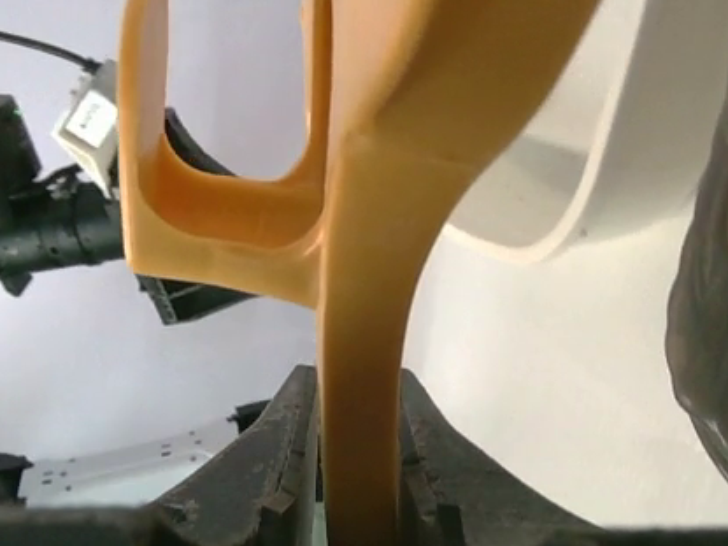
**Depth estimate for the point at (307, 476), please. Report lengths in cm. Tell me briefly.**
From the viewpoint of this photo, the point at (307, 476) is 9.3 cm away.

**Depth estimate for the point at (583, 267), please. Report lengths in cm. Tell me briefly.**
From the viewpoint of this photo, the point at (583, 267) is 40.7 cm away.

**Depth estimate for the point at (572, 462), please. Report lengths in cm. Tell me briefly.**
From the viewpoint of this photo, the point at (572, 462) is 40.2 cm away.

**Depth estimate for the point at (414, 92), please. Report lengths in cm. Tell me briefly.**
From the viewpoint of this photo, the point at (414, 92) is 6.5 cm away.

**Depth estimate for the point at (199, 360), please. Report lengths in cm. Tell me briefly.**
From the viewpoint of this photo, the point at (199, 360) is 92.9 cm away.

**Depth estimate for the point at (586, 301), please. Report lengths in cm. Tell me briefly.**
From the viewpoint of this photo, the point at (586, 301) is 40.1 cm away.

